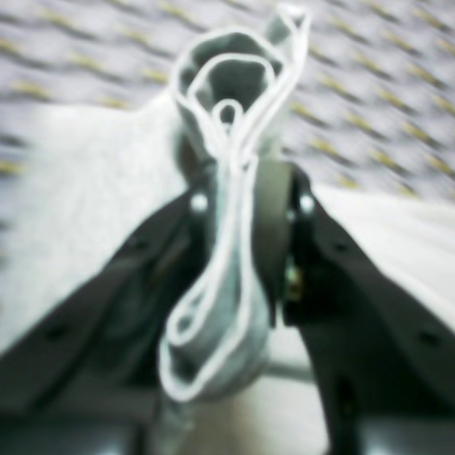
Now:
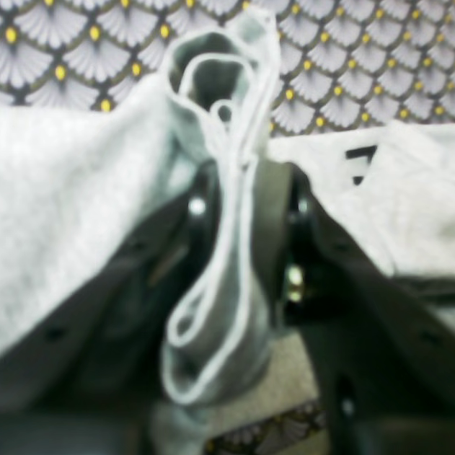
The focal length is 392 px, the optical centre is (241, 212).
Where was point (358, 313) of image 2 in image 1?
on the gripper
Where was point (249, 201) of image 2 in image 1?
moved
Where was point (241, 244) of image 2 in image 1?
moved
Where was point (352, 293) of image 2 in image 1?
on the gripper
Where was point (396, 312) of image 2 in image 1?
on the gripper
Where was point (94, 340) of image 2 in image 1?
on the gripper
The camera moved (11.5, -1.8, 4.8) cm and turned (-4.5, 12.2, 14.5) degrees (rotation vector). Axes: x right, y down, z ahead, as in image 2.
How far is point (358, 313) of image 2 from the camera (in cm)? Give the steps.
Same point in image 1: it moves with the camera, so can't triangulate
Depth ~ 7.3 cm
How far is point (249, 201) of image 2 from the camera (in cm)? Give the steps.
Same point in image 1: it moved, so can't triangulate
Depth ~ 9.9 cm
